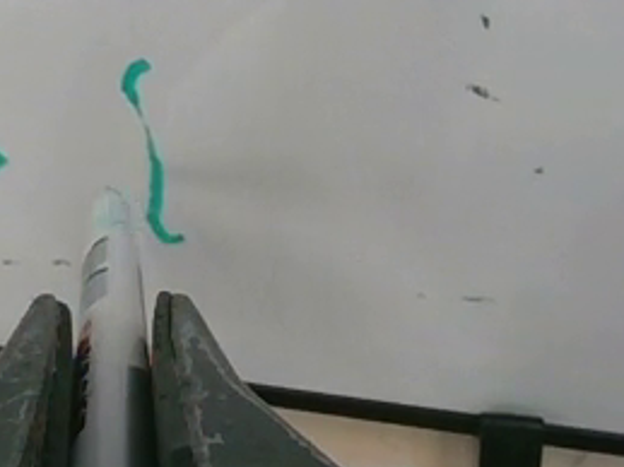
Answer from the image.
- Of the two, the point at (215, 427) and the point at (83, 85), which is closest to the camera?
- The point at (215, 427).
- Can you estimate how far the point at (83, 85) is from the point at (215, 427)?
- 13.6 centimeters.
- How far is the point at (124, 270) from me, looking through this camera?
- 16.8 centimeters.
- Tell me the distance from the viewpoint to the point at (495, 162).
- 21.4 centimeters.
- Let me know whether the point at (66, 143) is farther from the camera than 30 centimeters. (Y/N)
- N.
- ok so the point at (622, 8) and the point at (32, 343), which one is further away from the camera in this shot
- The point at (622, 8).
